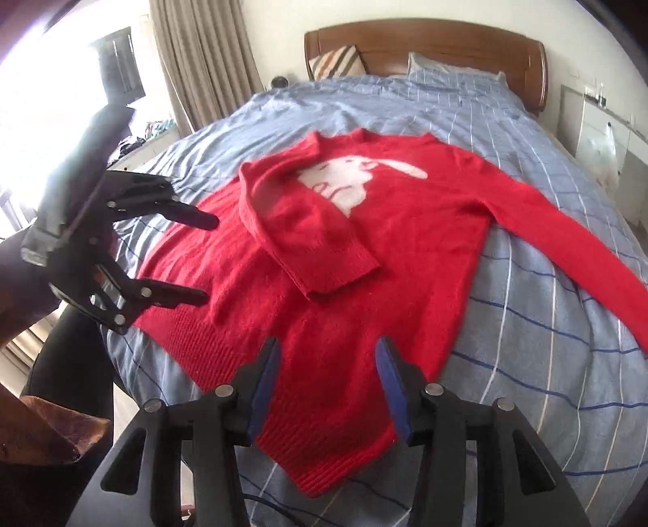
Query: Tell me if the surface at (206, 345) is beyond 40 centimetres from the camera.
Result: No.
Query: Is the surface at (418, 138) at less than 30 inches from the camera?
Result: Yes.
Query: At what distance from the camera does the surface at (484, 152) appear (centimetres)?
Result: 31.8
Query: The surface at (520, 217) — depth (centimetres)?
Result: 19.6
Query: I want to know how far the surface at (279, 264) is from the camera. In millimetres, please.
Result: 195
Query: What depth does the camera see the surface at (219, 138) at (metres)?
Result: 0.620
